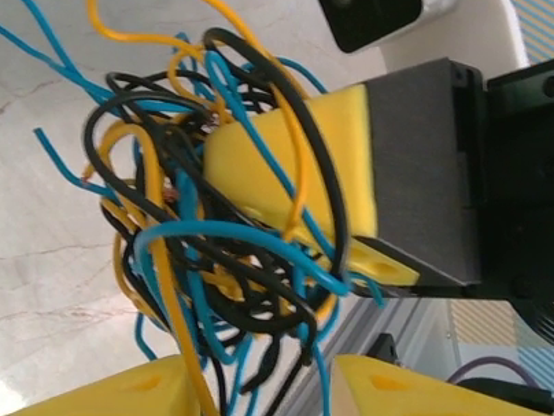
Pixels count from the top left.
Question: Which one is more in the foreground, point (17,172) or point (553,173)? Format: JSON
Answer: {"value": "point (553,173)"}

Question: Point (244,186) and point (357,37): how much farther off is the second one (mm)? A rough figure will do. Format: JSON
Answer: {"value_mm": 70}

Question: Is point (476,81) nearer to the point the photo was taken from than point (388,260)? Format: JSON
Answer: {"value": false}

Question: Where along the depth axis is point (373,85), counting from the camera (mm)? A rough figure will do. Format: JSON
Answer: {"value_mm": 121}

